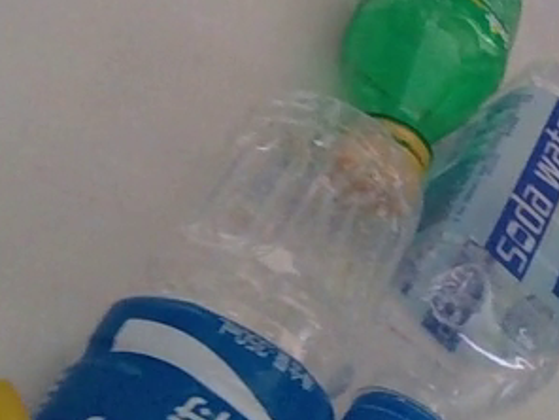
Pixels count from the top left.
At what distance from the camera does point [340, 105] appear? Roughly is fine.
The depth is 0.20 meters.
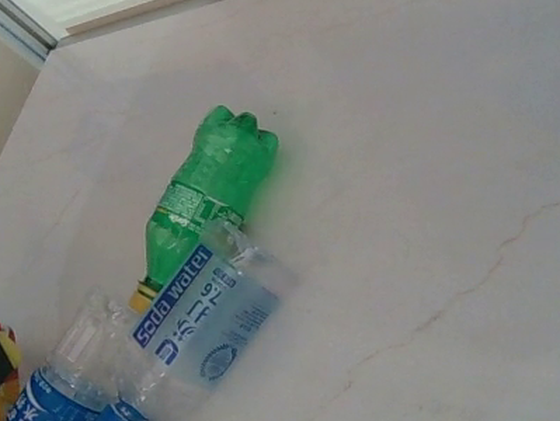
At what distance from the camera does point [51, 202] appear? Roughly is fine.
The depth is 0.58 meters.
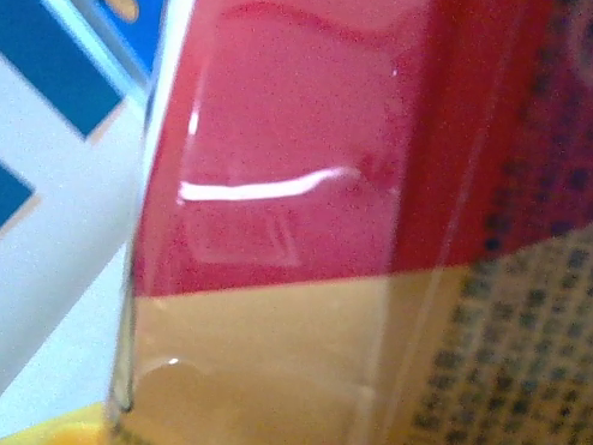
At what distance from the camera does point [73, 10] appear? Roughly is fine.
The depth is 0.69 meters.
